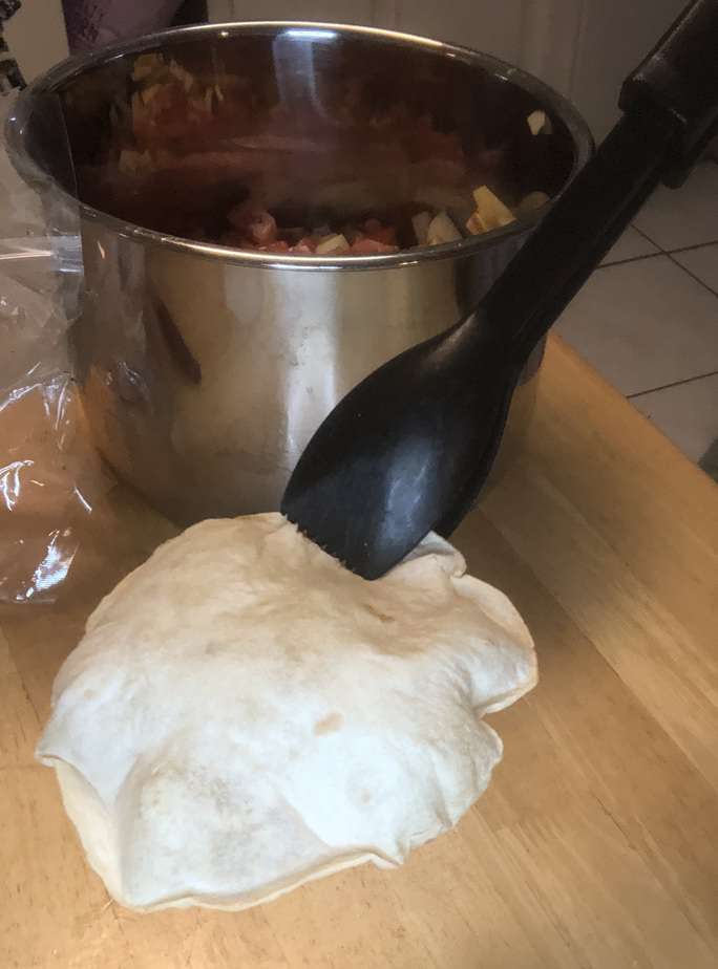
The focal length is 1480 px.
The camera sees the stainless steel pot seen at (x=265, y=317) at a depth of 55.6 centimetres.
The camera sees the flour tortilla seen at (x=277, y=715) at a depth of 49.5 centimetres.
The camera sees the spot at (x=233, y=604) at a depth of 52.6 centimetres.
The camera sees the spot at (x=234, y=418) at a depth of 59.7 centimetres.
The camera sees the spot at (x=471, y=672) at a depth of 51.4 centimetres.
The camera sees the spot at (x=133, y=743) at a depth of 50.1 centimetres.
